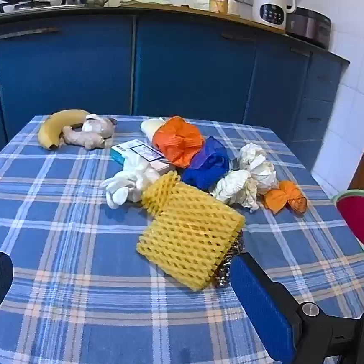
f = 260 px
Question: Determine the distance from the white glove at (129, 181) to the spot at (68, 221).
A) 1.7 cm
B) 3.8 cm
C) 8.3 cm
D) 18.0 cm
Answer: C) 8.3 cm

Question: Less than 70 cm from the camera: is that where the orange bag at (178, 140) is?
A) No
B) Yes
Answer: B) Yes

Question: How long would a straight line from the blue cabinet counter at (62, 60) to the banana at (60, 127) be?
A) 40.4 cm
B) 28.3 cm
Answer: B) 28.3 cm

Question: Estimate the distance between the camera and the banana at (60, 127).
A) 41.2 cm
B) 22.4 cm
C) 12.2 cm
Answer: A) 41.2 cm

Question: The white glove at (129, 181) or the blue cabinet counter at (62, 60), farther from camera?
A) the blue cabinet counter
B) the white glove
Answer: A) the blue cabinet counter

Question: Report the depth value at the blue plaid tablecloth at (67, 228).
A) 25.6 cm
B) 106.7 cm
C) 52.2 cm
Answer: A) 25.6 cm

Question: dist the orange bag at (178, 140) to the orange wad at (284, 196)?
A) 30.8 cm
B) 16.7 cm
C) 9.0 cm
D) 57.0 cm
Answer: B) 16.7 cm

